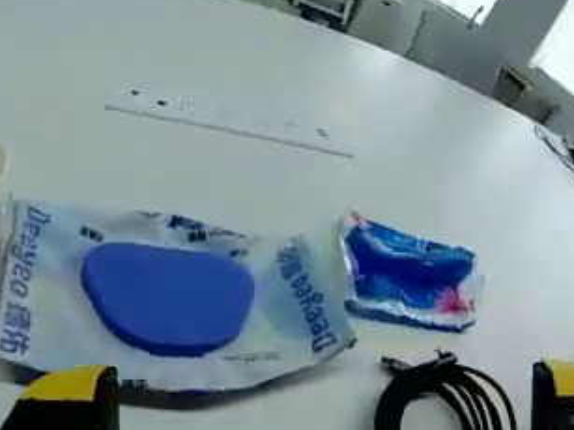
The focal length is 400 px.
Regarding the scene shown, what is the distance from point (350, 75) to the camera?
696 millimetres

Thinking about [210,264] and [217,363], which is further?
[210,264]

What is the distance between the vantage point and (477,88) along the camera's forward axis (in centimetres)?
139.7

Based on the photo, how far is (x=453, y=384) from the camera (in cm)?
24.5

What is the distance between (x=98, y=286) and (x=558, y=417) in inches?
8.64

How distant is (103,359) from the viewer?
0.181m

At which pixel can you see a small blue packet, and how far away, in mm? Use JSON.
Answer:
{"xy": [408, 272], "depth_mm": 319}

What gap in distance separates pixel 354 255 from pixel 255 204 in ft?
0.306

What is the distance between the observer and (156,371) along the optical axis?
0.623 feet

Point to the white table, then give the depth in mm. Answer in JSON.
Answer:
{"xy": [277, 32], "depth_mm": 732}

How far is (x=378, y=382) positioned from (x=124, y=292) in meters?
0.173

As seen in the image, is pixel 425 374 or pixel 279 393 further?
pixel 425 374

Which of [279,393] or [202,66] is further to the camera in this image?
[202,66]

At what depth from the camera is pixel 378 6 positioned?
292.0 centimetres

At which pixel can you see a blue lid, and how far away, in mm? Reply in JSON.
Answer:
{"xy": [165, 300], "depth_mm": 221}

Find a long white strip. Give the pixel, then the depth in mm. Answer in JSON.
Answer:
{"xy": [230, 122], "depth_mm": 416}

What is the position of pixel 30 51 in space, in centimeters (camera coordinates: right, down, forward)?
(-31.2, -18.7, 37.0)

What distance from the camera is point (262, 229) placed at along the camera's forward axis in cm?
31.8

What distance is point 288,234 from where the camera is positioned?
32.4 cm

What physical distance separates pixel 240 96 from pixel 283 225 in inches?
8.44

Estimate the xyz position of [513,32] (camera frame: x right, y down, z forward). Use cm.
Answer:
(166.7, -136.0, 237.0)
